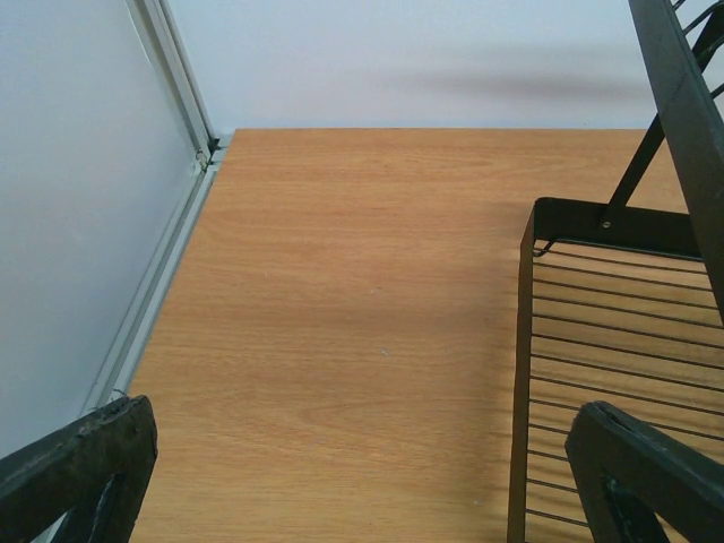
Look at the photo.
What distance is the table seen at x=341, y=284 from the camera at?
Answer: about 40.5 cm
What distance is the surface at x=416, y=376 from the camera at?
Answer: about 34.6 cm
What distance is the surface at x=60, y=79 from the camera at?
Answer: about 35.7 cm
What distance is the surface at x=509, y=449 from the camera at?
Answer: about 30.9 cm
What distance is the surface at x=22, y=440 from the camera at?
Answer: about 33.3 cm
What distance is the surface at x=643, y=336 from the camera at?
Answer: about 35.6 cm
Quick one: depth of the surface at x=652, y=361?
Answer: about 34.3 cm
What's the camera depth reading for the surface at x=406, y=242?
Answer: about 43.2 cm
